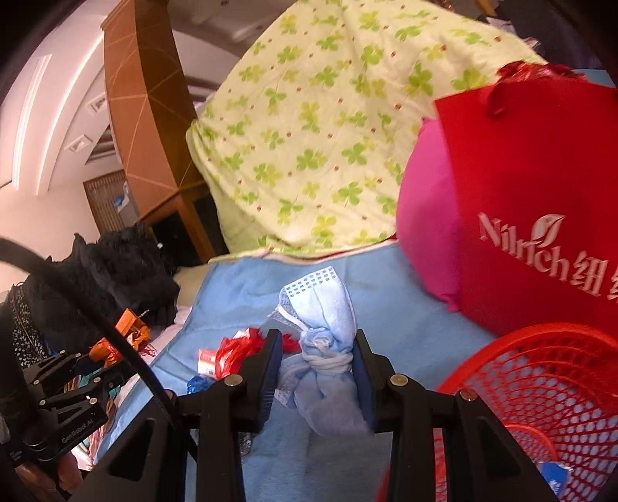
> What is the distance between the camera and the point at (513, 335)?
125 millimeters
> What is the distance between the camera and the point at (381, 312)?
417 millimeters
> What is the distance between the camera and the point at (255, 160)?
936 millimeters
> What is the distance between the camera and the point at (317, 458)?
217 millimeters
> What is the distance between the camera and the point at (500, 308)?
229 millimeters
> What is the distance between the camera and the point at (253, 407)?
68 millimeters
